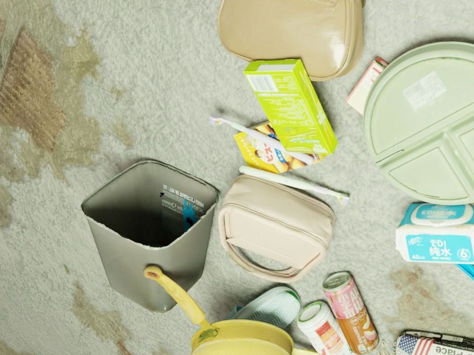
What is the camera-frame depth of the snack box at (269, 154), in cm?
80.5
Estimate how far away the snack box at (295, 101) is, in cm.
69.1
